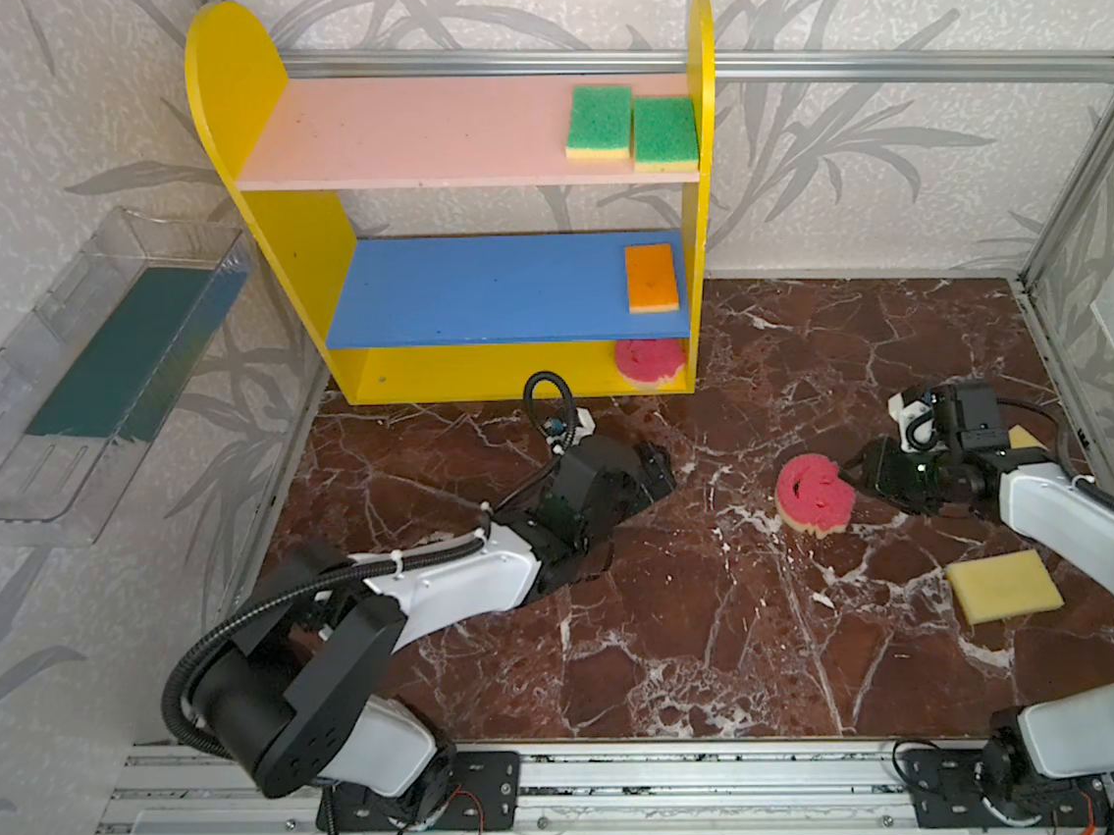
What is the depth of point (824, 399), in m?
1.084
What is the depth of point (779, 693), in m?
0.819
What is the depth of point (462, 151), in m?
0.802
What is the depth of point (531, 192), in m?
1.152
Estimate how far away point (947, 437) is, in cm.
76.2
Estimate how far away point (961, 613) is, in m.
0.872
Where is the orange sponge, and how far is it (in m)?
(651, 268), 1.031 m
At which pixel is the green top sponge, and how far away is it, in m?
(599, 128), 0.790 m
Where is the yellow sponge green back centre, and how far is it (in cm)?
(665, 130), 78.7 cm
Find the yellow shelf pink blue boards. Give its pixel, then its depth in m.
(397, 320), 0.980 m
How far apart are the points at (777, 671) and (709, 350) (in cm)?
48.2
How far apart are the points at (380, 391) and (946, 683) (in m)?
0.846
